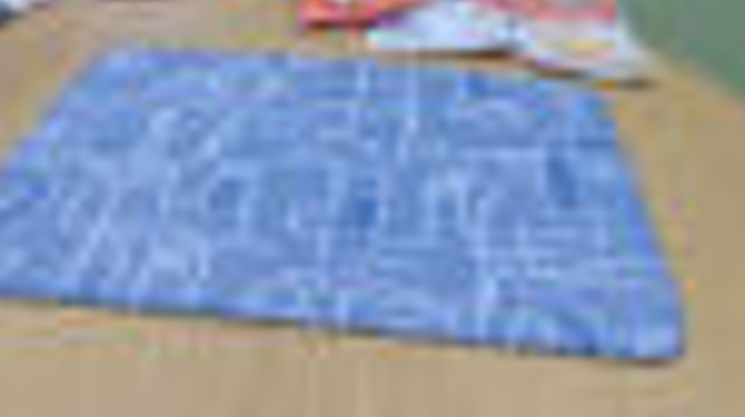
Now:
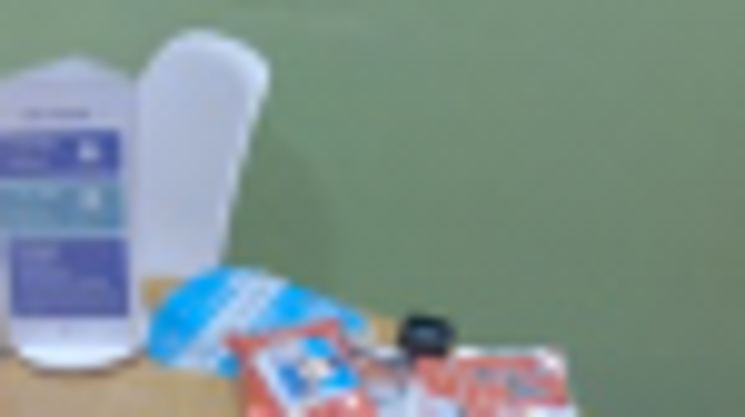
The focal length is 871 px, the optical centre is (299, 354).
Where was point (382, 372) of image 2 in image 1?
out of view
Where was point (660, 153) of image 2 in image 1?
out of view
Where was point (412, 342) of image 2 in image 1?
out of view
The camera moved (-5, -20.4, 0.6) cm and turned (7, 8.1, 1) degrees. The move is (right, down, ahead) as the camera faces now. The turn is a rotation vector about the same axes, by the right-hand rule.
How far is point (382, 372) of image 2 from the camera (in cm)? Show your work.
Same point in image 1: out of view, so can't triangulate
Estimated depth ≈ 62.4 cm
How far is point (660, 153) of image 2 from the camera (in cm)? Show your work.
Same point in image 1: out of view, so can't triangulate
Estimated depth ≈ 135.5 cm
